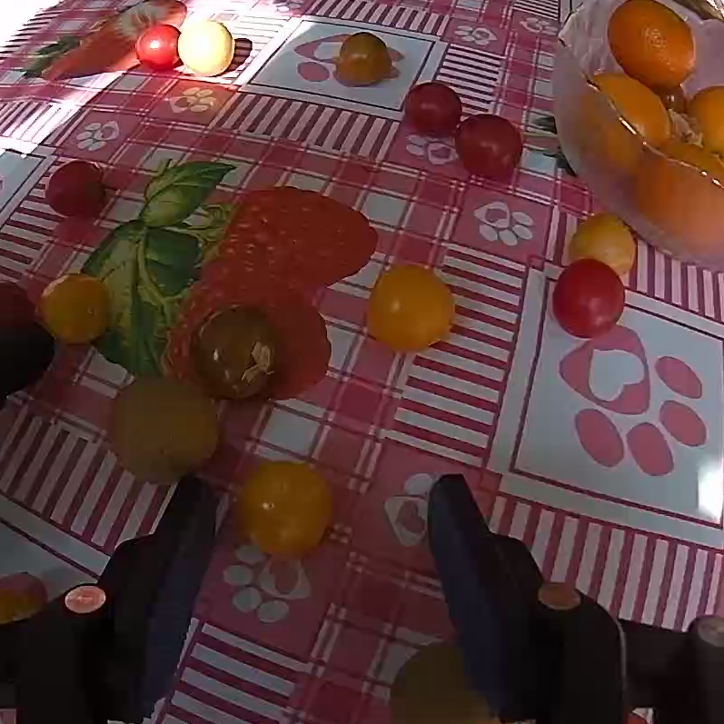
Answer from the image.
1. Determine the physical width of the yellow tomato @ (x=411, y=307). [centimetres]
2.1 centimetres.
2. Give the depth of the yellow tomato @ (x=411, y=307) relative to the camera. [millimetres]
133 millimetres.
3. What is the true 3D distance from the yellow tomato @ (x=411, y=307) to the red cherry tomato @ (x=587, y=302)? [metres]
0.047 metres.
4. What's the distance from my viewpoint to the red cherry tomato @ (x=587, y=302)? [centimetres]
13.3 centimetres.
